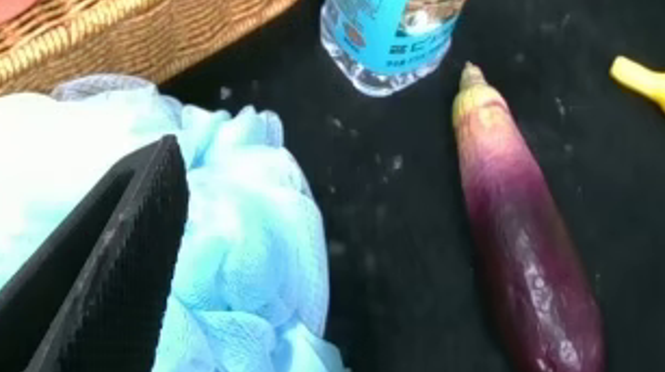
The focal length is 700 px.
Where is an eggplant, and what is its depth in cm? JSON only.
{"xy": [546, 316], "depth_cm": 28.7}
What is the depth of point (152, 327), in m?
0.113
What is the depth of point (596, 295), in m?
0.330
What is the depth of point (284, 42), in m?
0.363
